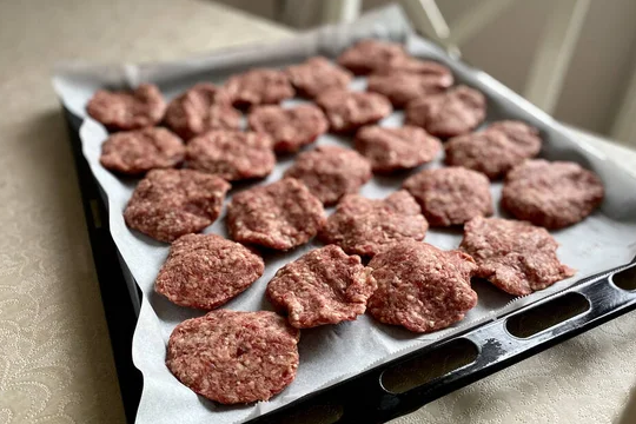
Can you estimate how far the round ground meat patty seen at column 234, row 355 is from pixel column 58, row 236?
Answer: Approximately 175 mm
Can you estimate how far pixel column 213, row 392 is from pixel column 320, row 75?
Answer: Approximately 369 mm
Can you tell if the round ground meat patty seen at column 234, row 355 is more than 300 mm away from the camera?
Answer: Yes
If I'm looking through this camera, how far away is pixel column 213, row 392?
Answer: Approximately 539 mm
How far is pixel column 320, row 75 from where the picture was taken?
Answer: Approximately 818 mm
